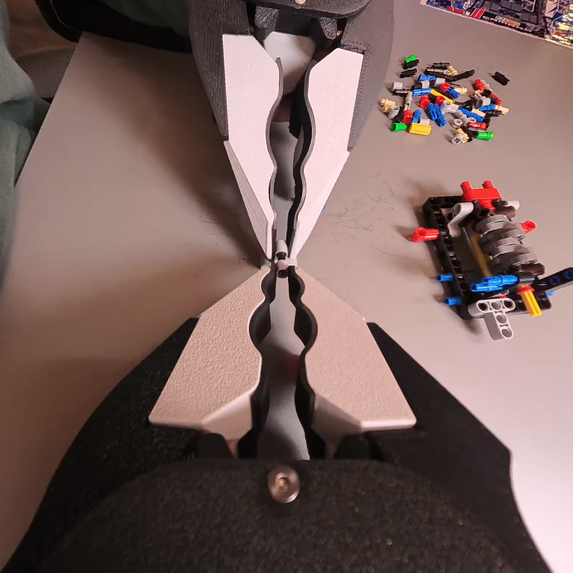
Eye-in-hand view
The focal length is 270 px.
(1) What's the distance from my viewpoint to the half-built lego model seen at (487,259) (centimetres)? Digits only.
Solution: 17.8
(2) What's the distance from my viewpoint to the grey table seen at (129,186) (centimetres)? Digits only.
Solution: 19.7
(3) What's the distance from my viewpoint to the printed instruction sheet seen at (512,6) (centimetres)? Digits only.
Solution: 34.1
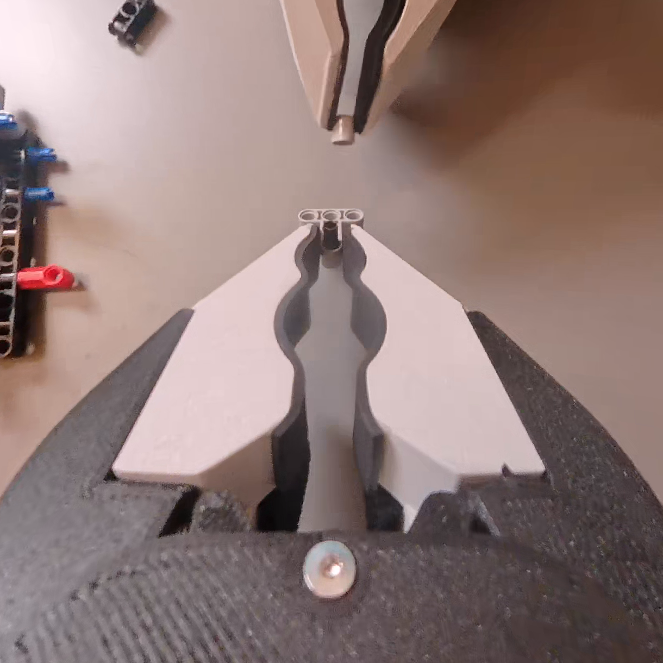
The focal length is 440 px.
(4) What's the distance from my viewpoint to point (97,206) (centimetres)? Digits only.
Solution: 16.5
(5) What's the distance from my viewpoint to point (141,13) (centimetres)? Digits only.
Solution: 16.0
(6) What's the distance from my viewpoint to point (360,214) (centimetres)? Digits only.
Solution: 15.4
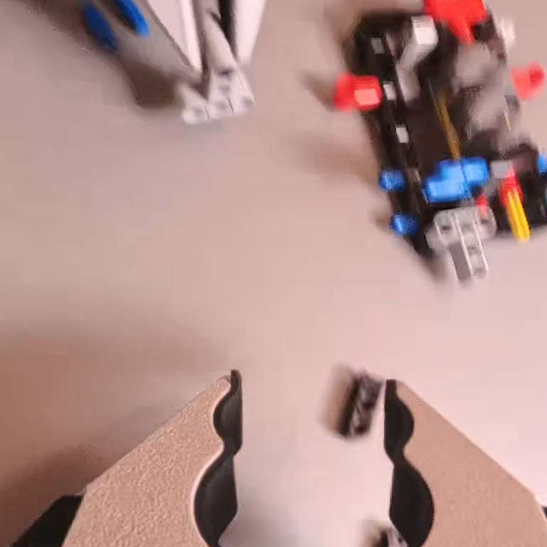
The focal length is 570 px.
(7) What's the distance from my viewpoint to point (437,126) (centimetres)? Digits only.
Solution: 23.3
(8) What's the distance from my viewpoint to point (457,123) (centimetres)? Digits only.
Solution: 21.1
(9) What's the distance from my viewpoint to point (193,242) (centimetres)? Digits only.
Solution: 19.4
